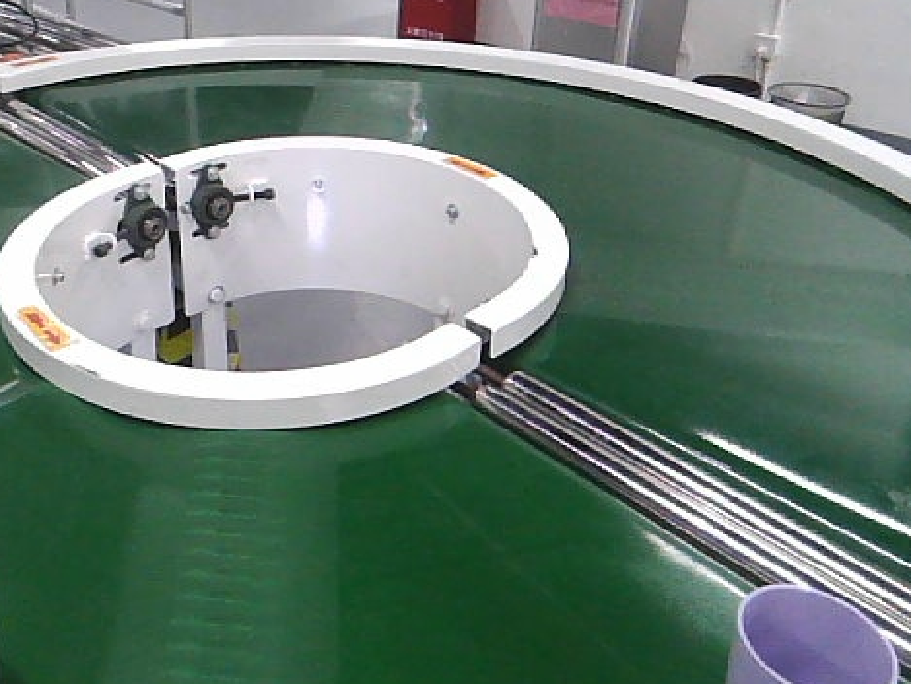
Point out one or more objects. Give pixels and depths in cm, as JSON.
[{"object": "white outer conveyor rim", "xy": [845, 123], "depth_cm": 328.3}, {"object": "green circular conveyor belt", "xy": [721, 253], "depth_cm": 115.6}]
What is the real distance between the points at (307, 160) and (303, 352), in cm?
106.5
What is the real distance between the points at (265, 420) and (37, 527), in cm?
20.0
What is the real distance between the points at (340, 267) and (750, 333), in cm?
59.4
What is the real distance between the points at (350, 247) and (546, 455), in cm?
62.3
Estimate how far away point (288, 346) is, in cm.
236.7
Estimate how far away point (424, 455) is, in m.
0.803
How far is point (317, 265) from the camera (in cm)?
141.2
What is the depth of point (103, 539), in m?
0.720
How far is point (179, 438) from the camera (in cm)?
82.0
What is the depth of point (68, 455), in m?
0.806
